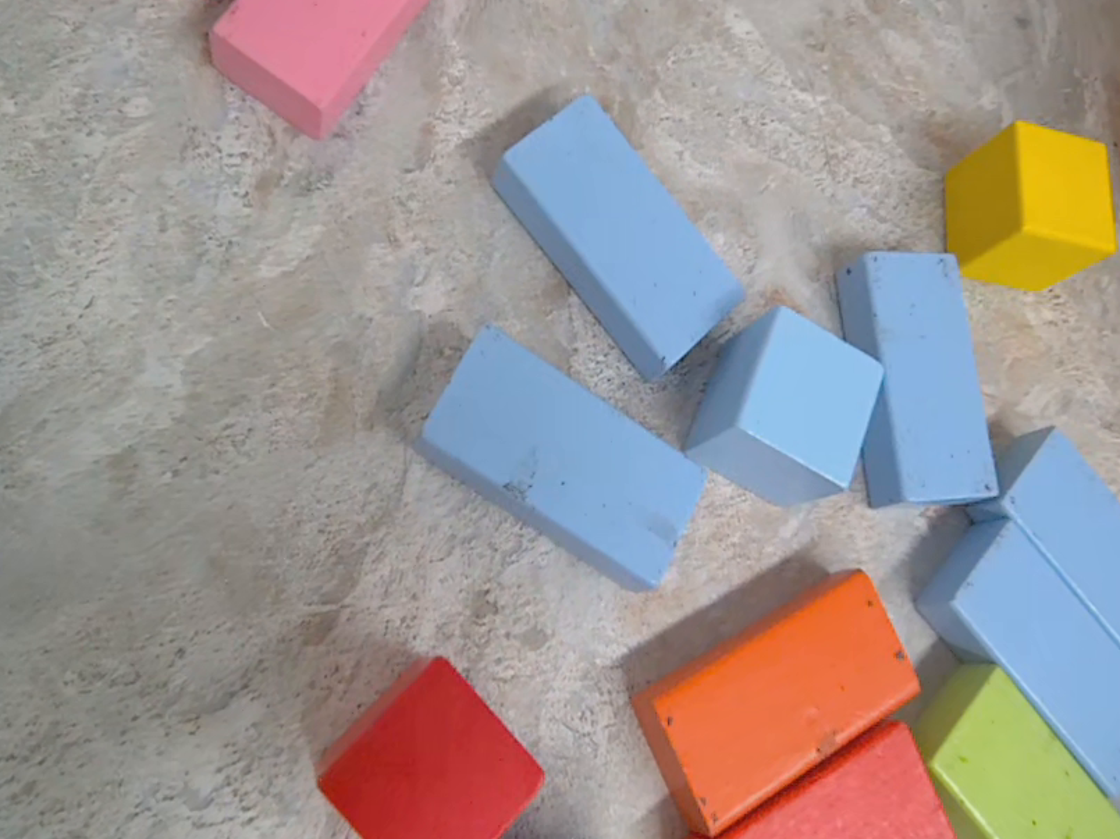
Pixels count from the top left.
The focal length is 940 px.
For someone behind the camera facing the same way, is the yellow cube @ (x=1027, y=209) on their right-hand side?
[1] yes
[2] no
1
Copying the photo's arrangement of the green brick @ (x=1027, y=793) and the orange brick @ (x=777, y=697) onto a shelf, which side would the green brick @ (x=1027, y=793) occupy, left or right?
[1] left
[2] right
2
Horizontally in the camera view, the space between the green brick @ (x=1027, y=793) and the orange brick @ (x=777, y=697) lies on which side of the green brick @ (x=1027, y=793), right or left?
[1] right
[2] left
2
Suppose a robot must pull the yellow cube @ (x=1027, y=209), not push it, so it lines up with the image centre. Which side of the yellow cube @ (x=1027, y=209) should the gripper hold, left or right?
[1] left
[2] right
1
